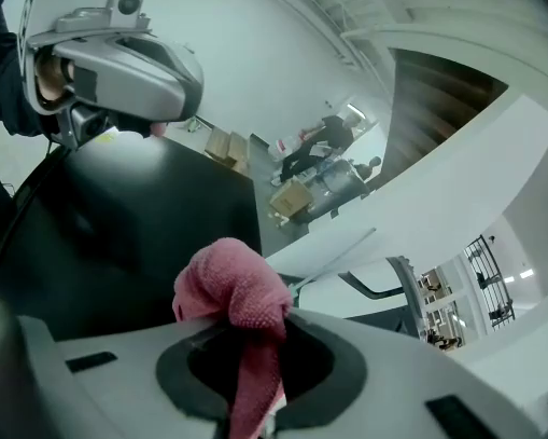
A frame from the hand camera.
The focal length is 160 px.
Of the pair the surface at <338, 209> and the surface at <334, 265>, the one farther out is the surface at <338, 209>.
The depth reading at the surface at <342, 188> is 2.13 metres.
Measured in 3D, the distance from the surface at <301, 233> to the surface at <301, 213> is 0.40 metres.
